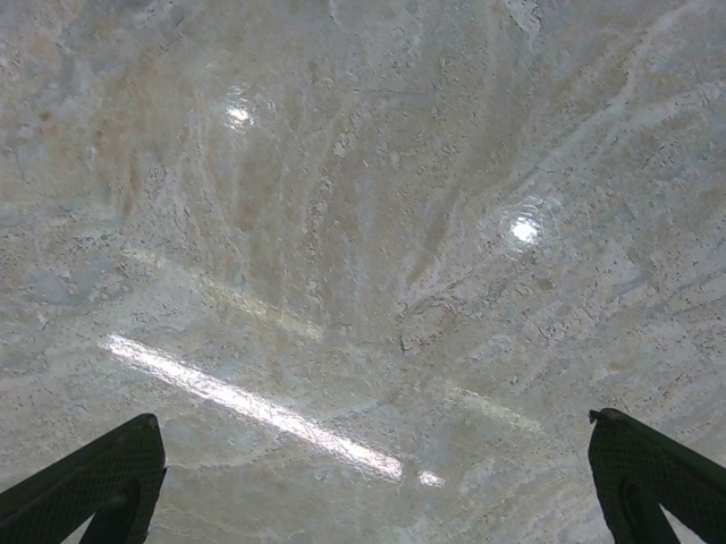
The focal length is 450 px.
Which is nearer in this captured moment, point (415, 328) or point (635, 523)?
point (635, 523)

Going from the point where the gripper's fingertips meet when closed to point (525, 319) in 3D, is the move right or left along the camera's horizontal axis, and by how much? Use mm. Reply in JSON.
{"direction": "right", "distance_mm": 64}

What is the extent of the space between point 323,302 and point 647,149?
14.5cm

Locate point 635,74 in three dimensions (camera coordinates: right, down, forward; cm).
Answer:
(10.5, -7.8, 17.2)

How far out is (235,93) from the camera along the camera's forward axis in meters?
0.188

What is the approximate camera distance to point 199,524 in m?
0.212

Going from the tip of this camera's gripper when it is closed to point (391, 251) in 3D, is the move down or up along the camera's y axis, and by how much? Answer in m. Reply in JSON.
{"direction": "up", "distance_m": 0.044}

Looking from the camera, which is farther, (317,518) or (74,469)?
(317,518)

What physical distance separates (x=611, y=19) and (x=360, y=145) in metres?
0.109

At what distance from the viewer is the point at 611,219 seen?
0.179 meters

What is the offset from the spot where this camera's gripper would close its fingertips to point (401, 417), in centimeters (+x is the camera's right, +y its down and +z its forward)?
(1.3, 2.9, 10.2)

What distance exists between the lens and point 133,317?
0.669 feet

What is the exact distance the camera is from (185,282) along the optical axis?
0.655 feet

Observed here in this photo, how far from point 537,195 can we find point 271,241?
0.113 m

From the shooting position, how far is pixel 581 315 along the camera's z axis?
0.184 metres

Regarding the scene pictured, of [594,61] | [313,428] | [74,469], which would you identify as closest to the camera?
[74,469]

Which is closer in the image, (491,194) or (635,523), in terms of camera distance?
(635,523)

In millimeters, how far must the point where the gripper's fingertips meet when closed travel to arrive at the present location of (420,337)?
100

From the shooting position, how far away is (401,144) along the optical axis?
7.24 inches

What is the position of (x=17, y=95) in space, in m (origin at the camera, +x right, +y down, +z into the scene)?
(-0.157, -0.080, 0.198)

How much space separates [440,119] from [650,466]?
0.145m

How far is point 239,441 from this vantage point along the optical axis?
8.09 inches

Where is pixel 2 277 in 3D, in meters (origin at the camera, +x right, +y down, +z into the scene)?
(-0.172, 0.002, 0.208)

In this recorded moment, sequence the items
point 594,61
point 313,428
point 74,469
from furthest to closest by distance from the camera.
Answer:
point 313,428 → point 594,61 → point 74,469

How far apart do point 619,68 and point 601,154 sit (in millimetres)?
33

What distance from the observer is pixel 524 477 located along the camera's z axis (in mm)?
195

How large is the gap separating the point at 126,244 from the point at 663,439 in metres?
0.207
